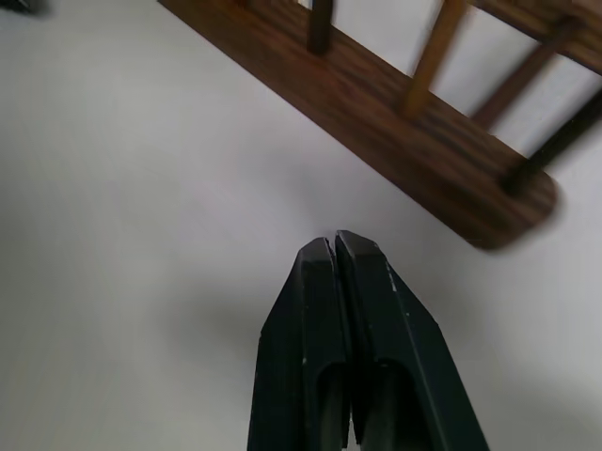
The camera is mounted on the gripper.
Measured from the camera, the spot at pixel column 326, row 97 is 122 millimeters away.
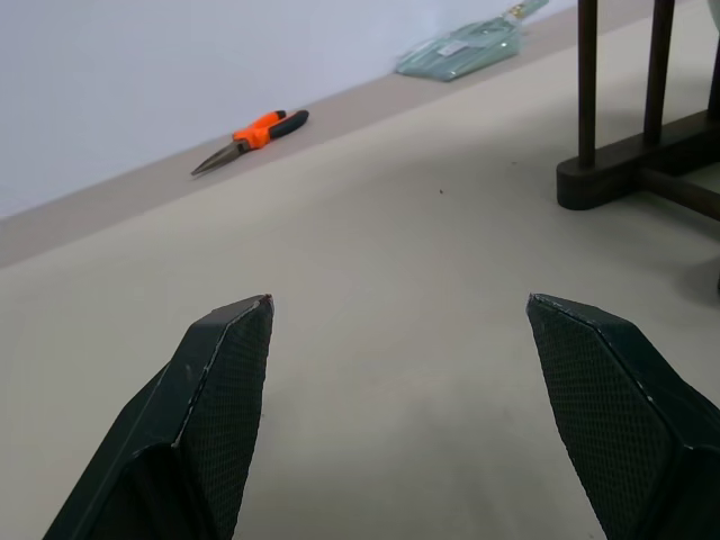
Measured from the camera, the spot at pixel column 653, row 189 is 208 millimeters away.
